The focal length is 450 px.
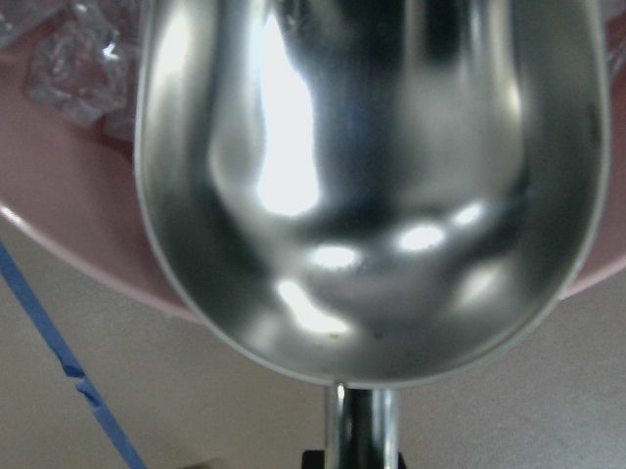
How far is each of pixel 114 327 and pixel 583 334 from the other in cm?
23.0

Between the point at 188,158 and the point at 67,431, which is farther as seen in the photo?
the point at 67,431

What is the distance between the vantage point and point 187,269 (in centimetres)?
10.9

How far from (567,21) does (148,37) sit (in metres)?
0.10

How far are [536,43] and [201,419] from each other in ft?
0.77

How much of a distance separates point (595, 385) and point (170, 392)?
21.9cm

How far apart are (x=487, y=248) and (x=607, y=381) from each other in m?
0.17

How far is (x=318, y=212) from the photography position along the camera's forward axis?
0.11 m

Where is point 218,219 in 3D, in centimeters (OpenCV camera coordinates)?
(-2.4, -0.3, 11.3)

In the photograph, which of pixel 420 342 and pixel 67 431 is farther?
pixel 67 431

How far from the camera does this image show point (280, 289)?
111 millimetres

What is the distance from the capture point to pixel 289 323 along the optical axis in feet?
0.36

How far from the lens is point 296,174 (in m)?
0.11

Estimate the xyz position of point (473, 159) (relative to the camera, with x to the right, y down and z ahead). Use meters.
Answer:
(0.039, -0.018, 0.111)

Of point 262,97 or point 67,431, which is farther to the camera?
point 67,431

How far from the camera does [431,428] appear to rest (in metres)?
0.24

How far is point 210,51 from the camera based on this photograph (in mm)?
112

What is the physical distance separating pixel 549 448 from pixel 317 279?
21.1cm

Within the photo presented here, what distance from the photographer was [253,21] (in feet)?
0.36

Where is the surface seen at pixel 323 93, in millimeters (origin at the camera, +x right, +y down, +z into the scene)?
(2, -34, 111)

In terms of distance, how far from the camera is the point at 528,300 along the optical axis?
10.5 cm
